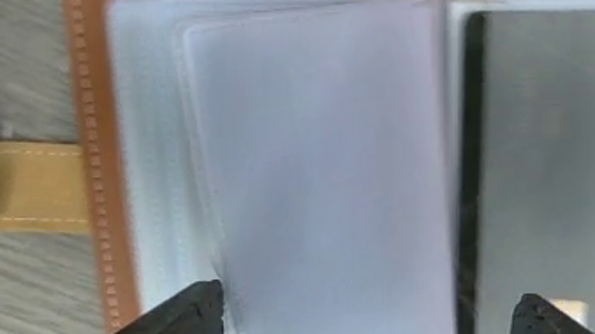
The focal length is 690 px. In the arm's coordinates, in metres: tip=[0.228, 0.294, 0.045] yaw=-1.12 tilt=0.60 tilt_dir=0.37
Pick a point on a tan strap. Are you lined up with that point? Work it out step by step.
Tan strap: at (34, 178)
Spot straight below the gripper: (361, 287)
Offset right in the image ≈ -0.077 m
Offset up in the image ≈ 0.024 m
Image right, in the arm's axes = (cos(yaw), sin(yaw)) = (cos(-1.12), sin(-1.12)) = (0.436, -0.900)
Image up, in the arm's axes = (-sin(yaw), cos(yaw)) = (0.900, 0.436)
Move = offset right × image right + offset up × image up = -0.077 × (0.436, -0.900) + 0.024 × (0.900, 0.436) = (-0.012, 0.080) m
Target = tip + move = (0.228, 0.294) + (-0.012, 0.080) = (0.216, 0.374) m
Length of the move = √((-0.012)² + 0.080²) = 0.081 m
Lined up (within 0.02 m)? 0.081 ≥ 0.02, so no
